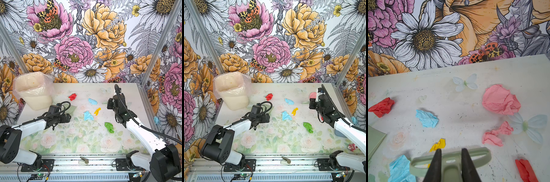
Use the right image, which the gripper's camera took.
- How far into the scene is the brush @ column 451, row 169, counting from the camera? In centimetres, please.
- ~6.9 centimetres
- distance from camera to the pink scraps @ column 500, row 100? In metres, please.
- ~0.315 metres
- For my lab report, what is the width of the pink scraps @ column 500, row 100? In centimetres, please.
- ~7.6 centimetres
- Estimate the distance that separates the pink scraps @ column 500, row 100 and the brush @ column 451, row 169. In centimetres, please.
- ~29.0 centimetres
